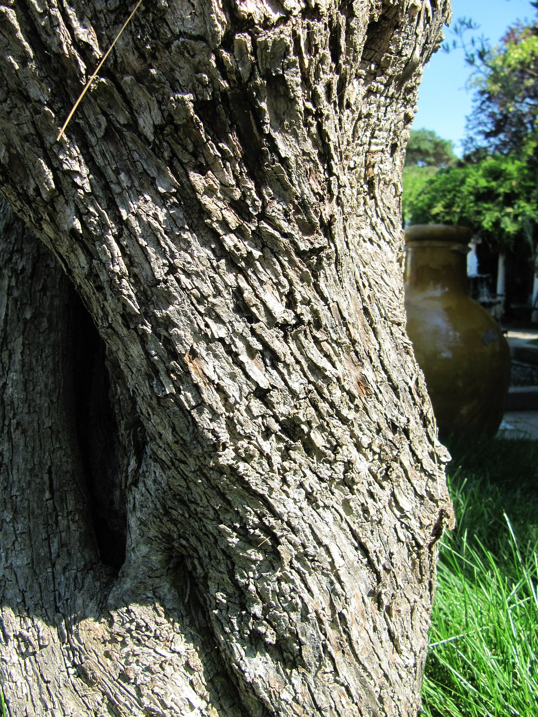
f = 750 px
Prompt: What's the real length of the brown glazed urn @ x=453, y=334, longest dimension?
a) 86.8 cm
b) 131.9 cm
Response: a

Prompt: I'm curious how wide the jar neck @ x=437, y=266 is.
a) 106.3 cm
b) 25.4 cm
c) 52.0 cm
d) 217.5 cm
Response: b

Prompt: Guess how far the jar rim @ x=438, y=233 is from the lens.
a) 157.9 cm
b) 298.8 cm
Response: b

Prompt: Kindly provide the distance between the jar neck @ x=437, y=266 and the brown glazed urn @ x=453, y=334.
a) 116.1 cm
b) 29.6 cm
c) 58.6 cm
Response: b

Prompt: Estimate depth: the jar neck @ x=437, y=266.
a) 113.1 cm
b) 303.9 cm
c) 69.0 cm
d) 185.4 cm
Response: b

